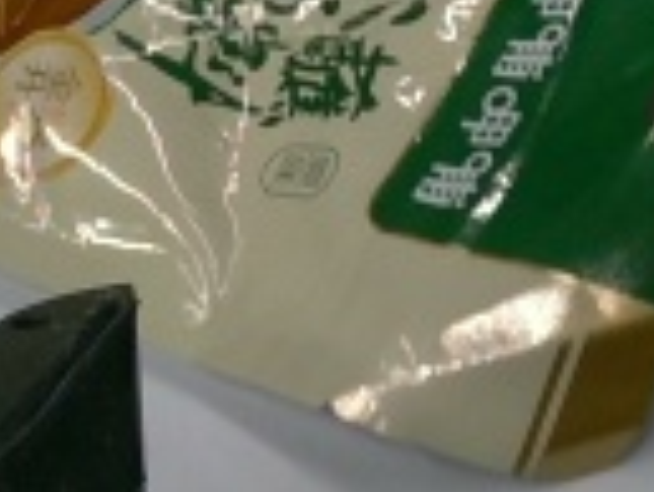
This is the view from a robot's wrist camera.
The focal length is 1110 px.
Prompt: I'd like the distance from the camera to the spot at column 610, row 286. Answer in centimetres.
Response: 14.0 centimetres.

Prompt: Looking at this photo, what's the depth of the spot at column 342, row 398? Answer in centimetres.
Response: 15.1 centimetres.

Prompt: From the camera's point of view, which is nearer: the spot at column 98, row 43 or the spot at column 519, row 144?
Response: The spot at column 519, row 144.

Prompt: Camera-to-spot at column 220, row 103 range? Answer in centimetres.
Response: 19.2 centimetres.

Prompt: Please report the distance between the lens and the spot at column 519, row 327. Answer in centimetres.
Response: 14.3 centimetres.

